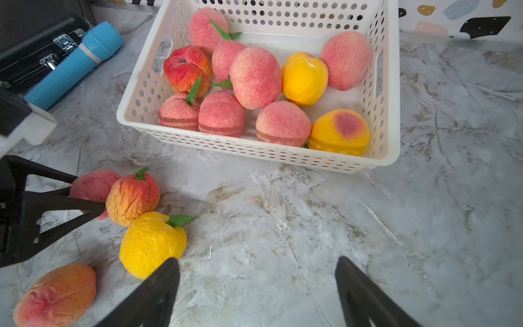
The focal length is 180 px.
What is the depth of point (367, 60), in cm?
25.4
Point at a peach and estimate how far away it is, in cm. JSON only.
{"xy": [346, 53], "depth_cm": 24.5}
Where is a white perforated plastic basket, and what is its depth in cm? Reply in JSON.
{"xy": [287, 27], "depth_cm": 33.2}
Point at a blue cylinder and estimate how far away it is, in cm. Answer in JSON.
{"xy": [102, 41], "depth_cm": 34.6}
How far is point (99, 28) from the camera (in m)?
0.343
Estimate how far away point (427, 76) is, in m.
0.297
